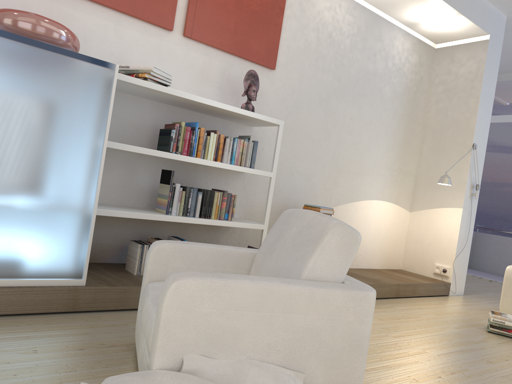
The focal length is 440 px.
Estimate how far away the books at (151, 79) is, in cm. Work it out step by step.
Edge pixels: (127, 74), (169, 86)
True size ≈ 32.8 cm
Apparent size = √((169 - 127)² + (86 - 74)²) = 44 px
Distance = focal length · true size / apparent size = 440 · 32.8 / 44 = 328.0 cm
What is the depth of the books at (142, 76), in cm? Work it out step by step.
Edge pixels: (119, 71), (170, 82)
True size ≈ 39.4 cm
Apparent size = √((170 - 119)² + (82 - 71)²) = 52 px
Distance = focal length · true size / apparent size = 440 · 39.4 / 52 = 333.4 cm
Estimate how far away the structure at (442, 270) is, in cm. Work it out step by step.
Edge pixels: (434, 268), (450, 272)
True size ≈ 19.9 cm
Apparent size = √((450 - 434)² + (272 - 268)²) = 16 px
Distance = focal length · true size / apparent size = 440 · 19.9 / 16 = 547.2 cm
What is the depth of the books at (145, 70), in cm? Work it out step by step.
Edge pixels: (119, 66), (171, 75)
True size ≈ 40.0 cm
Apparent size = √((171 - 119)² + (75 - 66)²) = 53 px
Distance = focal length · true size / apparent size = 440 · 40.0 / 53 = 332.1 cm
